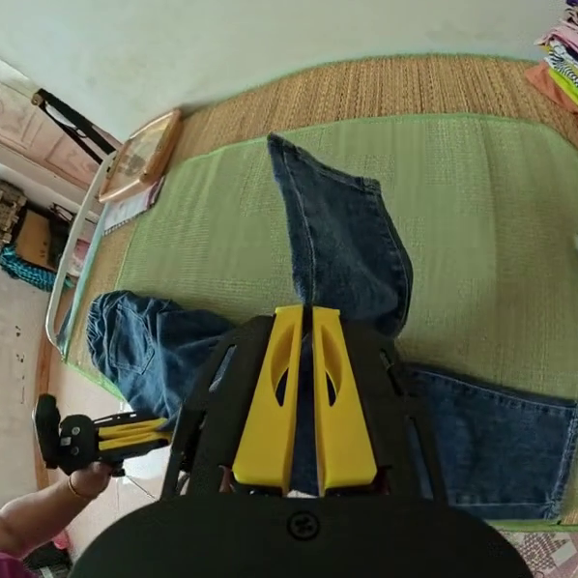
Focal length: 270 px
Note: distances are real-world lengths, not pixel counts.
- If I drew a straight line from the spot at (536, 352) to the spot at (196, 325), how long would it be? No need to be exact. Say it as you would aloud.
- sixty-three centimetres
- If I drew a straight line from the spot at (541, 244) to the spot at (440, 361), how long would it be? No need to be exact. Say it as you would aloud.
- twenty-eight centimetres
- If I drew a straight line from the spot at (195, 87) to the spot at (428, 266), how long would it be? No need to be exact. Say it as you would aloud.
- one hundred seven centimetres
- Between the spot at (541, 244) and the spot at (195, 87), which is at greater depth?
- the spot at (195, 87)
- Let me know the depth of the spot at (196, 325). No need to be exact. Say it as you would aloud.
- fifty-five centimetres
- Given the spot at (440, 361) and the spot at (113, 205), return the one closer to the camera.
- the spot at (440, 361)
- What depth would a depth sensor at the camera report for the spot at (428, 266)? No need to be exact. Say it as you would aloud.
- forty-two centimetres
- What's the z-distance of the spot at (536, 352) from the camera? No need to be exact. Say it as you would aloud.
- thirty centimetres
